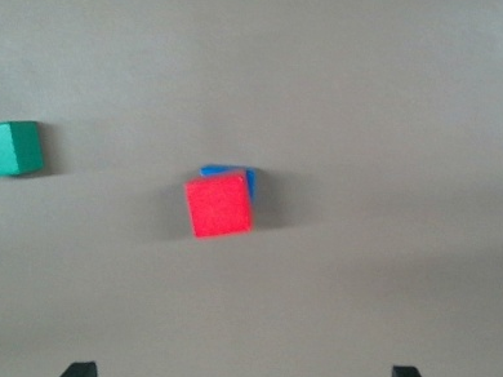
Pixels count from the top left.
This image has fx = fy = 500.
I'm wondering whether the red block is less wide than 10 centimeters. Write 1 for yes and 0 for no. 1
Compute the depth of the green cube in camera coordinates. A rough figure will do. 47 centimeters
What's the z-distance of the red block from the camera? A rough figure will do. 43 centimeters
